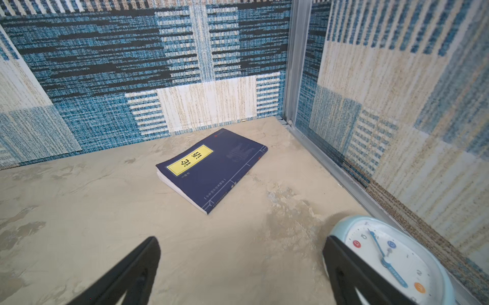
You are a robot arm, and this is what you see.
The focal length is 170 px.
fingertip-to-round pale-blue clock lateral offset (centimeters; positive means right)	14.9
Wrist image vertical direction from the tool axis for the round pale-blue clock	down
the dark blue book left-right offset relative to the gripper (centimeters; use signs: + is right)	-6.1
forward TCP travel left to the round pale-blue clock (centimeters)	4.5
